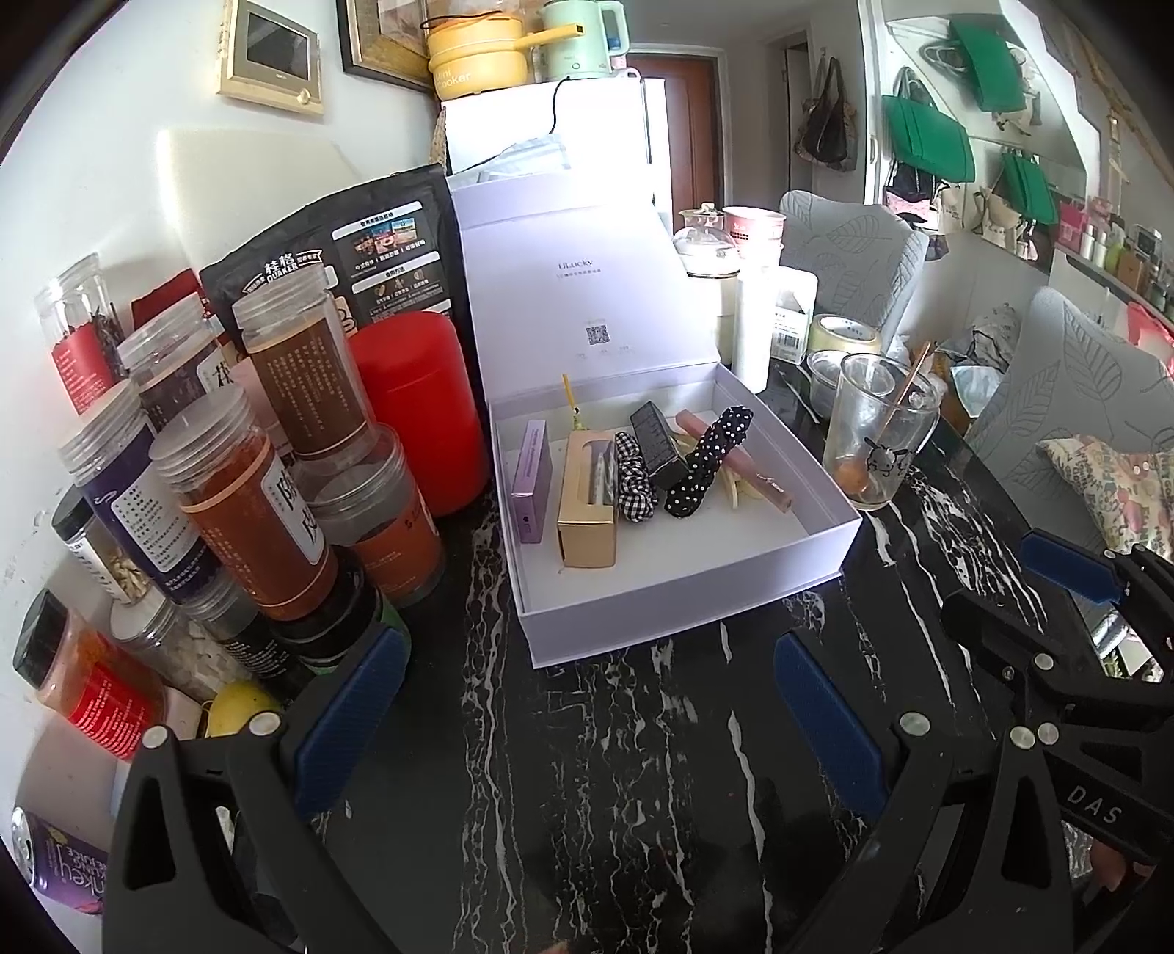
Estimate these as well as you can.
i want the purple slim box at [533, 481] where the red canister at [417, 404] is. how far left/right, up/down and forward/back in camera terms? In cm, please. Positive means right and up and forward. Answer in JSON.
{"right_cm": -8, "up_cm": 5, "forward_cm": -2}
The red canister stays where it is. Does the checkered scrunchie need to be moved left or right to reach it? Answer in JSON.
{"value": "left"}
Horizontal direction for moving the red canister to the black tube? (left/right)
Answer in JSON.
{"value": "right"}
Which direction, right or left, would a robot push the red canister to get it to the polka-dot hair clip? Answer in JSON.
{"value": "right"}
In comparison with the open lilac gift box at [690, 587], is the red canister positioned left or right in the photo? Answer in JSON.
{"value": "left"}
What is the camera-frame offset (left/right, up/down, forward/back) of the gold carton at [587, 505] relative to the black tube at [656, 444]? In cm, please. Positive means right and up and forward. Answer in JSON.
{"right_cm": -5, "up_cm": -5, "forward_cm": -5}
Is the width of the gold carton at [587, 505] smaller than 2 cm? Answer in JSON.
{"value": false}
